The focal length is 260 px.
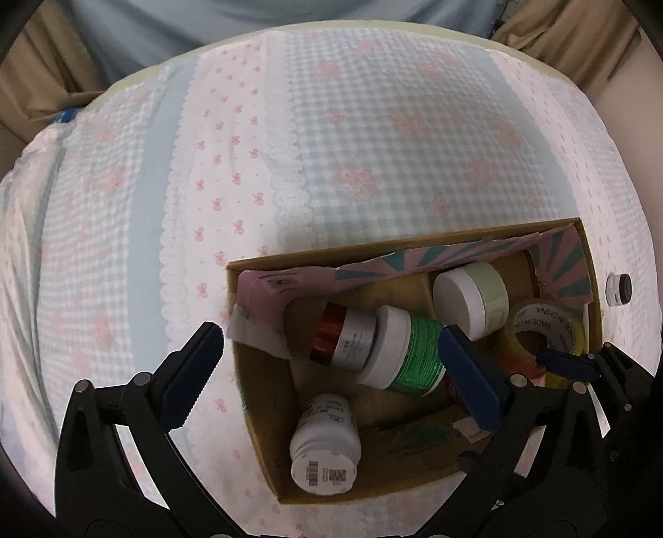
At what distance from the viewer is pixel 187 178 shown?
249 millimetres

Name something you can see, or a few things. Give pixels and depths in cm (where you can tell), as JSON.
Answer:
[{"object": "patchwork cloth", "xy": [232, 173], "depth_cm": 25.1}, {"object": "pale blue curtain", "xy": [257, 20]}]

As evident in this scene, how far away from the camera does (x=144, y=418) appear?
0.046m

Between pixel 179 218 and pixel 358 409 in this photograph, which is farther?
pixel 179 218

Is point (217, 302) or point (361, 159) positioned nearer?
point (217, 302)

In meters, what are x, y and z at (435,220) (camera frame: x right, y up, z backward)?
(0.108, 0.039, -0.247)

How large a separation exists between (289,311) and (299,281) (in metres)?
0.056

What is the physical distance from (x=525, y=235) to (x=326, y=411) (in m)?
0.213

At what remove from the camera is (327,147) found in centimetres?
26.3

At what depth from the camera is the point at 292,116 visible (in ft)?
0.898

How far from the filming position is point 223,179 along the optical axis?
0.819 ft

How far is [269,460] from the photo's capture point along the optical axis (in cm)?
11.6

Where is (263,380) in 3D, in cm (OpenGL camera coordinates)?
(-4.5, -8.1, -15.1)

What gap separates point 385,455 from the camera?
0.506 feet

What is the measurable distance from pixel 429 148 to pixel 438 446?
307 millimetres

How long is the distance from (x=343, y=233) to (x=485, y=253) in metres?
0.132

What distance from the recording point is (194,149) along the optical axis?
10.20 inches

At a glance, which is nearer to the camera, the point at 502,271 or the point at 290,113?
the point at 502,271
